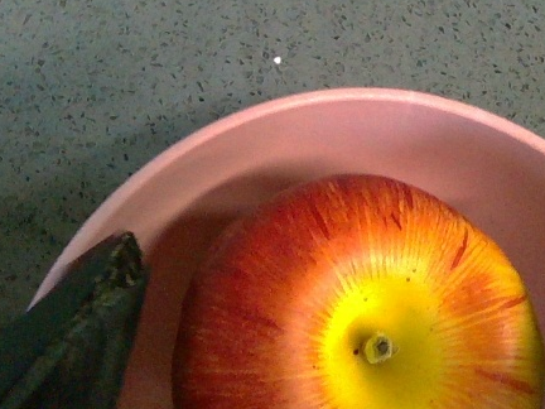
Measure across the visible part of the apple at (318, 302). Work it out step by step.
Actual size ~ 6.2 cm
Edges: (184, 302), (530, 302)
Size in the image = 530 - 184 = 346 px
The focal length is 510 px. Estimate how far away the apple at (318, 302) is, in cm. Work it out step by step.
Depth = focal length * actual size / size in the image = 510 * 6.2 / 346 = 9.1 cm
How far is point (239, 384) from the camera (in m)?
0.08
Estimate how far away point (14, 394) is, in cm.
6.1
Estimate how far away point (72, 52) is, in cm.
17.8
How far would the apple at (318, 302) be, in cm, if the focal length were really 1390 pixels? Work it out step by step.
Depth = focal length * actual size / size in the image = 1390 * 6.2 / 346 = 24.9 cm
